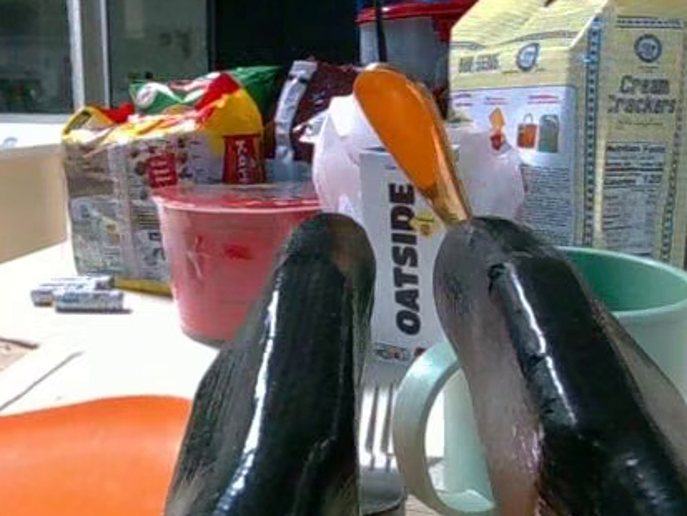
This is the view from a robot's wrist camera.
[request] From this vantage point, how far off is the point at (247, 223)? Round it.
[reply] around 37 centimetres
[request] What's the camera depth reading for the point at (128, 411)? Round it.
[reply] around 27 centimetres
[request] Is the distance from the camera to the point at (656, 373) greater than the distance to the point at (308, 65)? True or false?
[reply] false
[request] Distance of the point at (2, 377) from camera < 20 centimetres? True or false?
[reply] false
